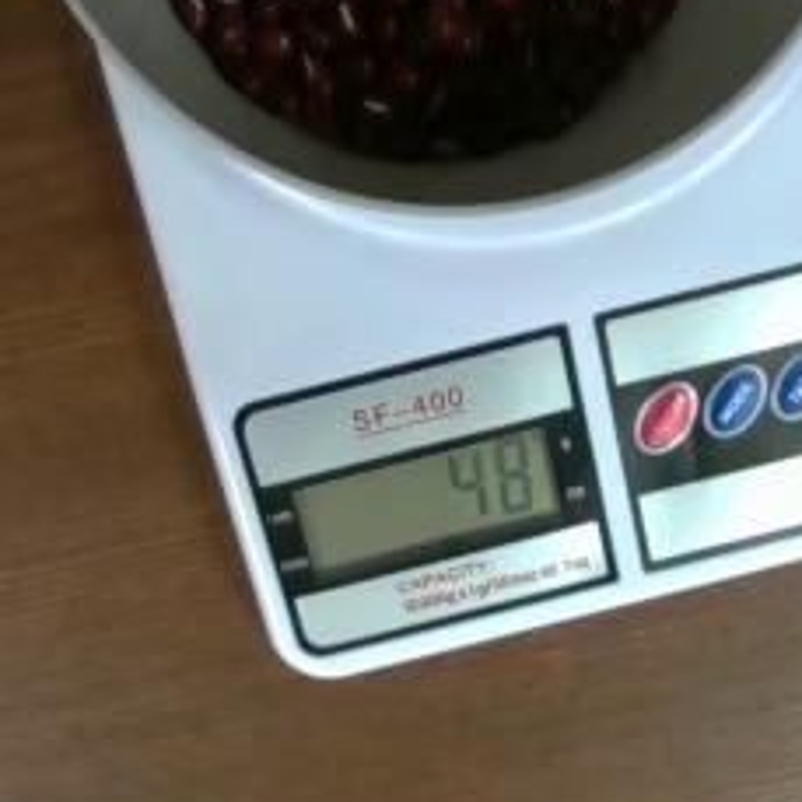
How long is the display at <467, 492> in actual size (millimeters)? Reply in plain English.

around 51 mm

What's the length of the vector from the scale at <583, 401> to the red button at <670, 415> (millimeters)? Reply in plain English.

They're about 18 mm apart.

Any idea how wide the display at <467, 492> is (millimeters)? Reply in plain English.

Roughly 18 mm.

